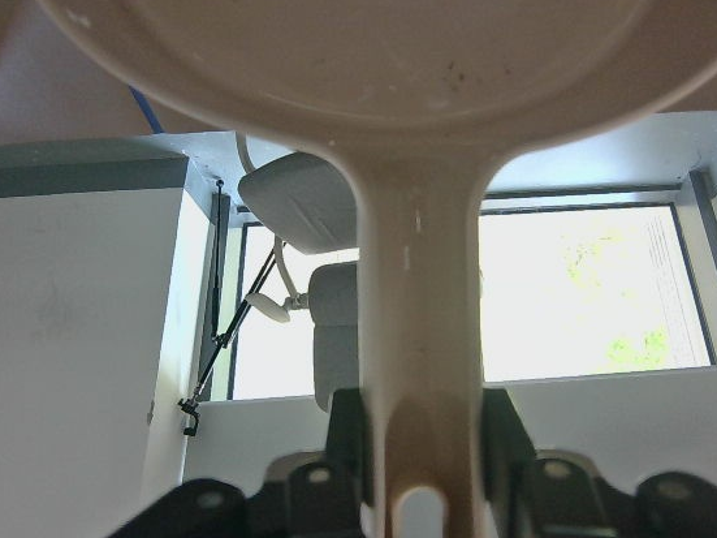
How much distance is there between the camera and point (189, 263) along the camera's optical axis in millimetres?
1985

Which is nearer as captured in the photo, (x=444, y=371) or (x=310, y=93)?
(x=444, y=371)

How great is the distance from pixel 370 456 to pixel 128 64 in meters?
0.115

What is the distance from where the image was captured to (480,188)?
0.490ft

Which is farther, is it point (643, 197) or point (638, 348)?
point (643, 197)

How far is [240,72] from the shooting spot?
199mm

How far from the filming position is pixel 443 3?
20.1cm

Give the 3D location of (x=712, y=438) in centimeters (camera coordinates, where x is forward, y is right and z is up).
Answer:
(158.9, 94.3, -45.1)

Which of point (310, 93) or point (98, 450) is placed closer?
point (310, 93)

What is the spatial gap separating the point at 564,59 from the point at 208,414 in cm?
184.9

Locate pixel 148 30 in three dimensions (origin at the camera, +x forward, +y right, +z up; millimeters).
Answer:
(188, -64, 73)

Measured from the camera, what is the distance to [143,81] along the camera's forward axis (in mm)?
157

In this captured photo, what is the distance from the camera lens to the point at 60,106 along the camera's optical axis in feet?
1.935

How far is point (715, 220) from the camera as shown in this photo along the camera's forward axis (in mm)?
2073

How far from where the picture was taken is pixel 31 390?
1730 mm

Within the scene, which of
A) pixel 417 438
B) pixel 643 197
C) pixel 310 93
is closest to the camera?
pixel 417 438

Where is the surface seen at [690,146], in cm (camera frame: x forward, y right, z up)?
(203.1, 113.1, 41.7)

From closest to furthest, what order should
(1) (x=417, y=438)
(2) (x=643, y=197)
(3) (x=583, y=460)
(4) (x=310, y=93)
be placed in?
(3) (x=583, y=460) < (1) (x=417, y=438) < (4) (x=310, y=93) < (2) (x=643, y=197)

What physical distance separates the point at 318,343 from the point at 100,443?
63.6cm

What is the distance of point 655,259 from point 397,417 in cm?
234.2

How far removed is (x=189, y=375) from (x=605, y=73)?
1877 mm

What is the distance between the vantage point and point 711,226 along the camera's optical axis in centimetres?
206.7

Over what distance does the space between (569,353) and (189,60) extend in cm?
209.8
